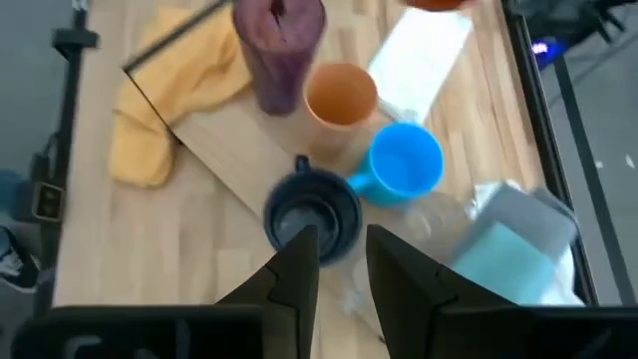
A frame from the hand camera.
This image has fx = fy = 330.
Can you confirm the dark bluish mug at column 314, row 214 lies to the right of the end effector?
no
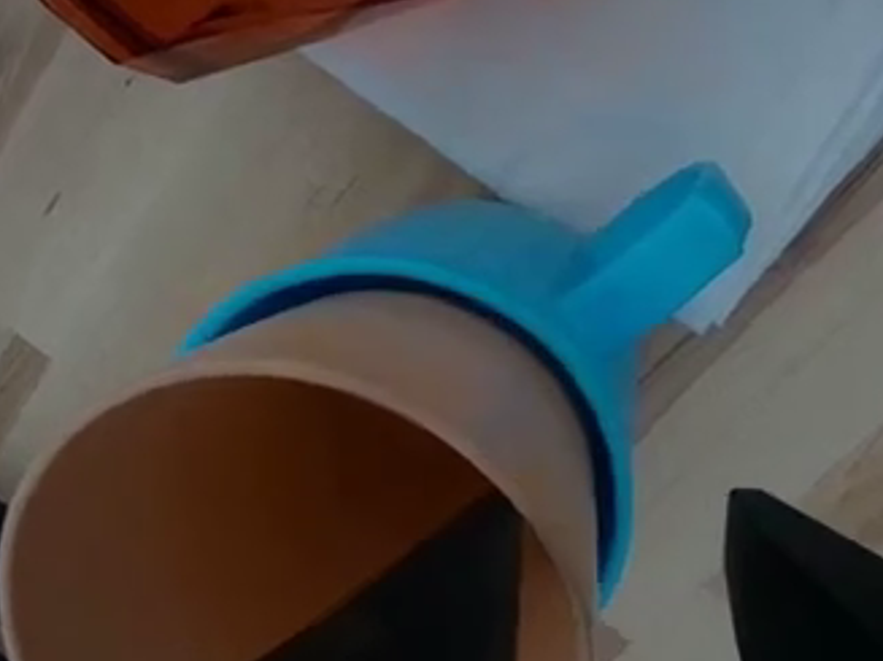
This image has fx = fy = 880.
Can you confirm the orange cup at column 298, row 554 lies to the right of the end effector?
no
